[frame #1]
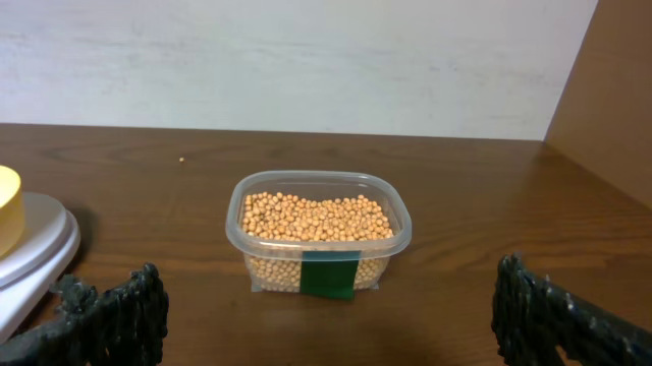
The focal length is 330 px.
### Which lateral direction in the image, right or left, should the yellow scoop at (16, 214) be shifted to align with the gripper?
right

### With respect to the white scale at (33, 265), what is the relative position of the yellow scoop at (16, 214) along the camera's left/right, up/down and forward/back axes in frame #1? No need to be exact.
left: 0.01 m, then up: 0.04 m, then forward: 0.00 m

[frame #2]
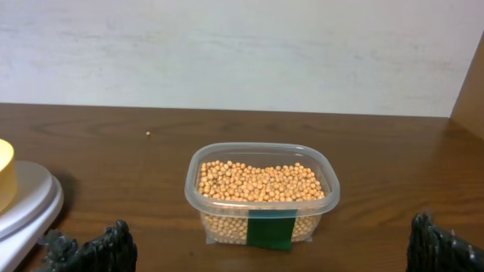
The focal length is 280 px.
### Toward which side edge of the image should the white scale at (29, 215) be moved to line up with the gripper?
right

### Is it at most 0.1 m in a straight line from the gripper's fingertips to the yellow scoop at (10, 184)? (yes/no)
no

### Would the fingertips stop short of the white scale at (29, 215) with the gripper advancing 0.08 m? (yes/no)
yes

